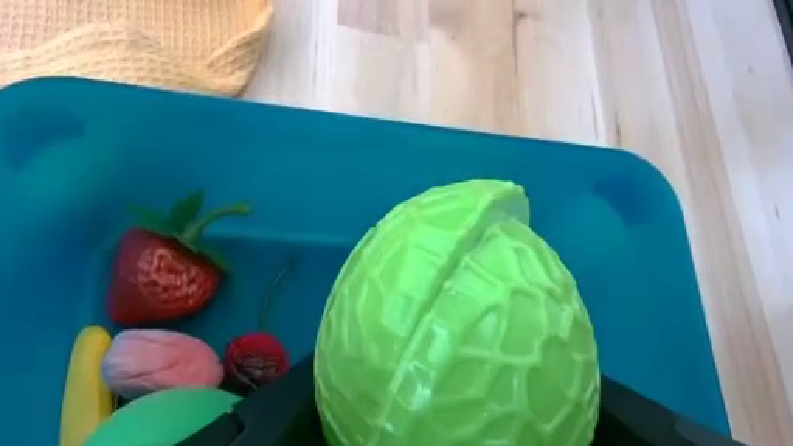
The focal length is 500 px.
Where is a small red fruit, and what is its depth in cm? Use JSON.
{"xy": [255, 362], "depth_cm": 15.1}
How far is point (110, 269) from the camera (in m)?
0.155
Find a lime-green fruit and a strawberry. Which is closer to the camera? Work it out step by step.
Lime-green fruit: pixel (458, 362), depth: about 6.3 cm
Strawberry: pixel (169, 272), depth: about 14.8 cm
Comparison: 6.3 < 14.8
Closer: lime-green fruit
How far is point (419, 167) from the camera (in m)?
0.174
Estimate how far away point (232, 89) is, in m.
0.198
